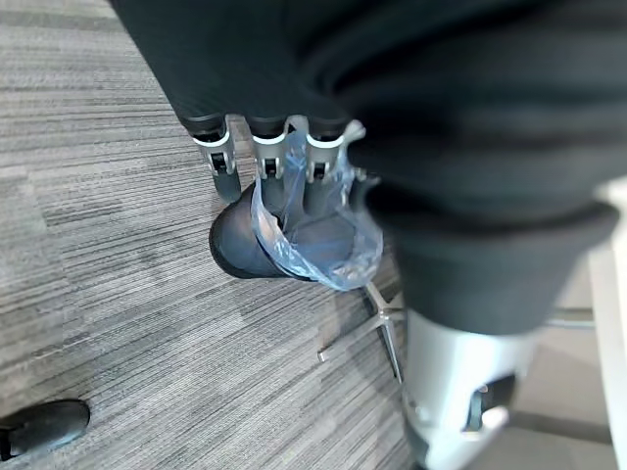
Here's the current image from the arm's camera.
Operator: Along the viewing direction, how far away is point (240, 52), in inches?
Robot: 2.6 inches.
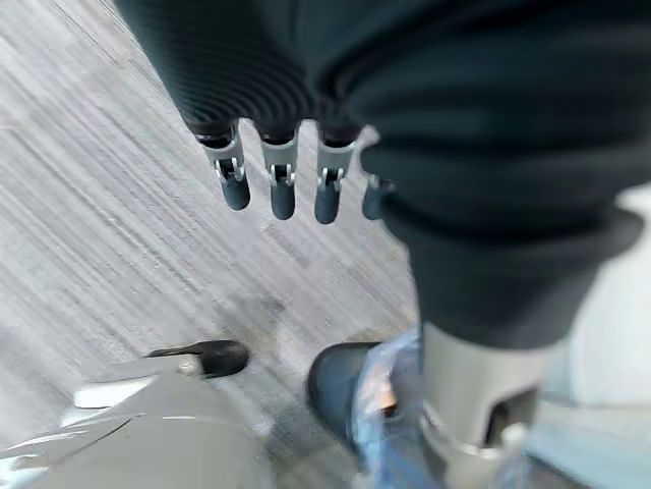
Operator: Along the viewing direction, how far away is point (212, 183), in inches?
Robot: 23.3 inches.
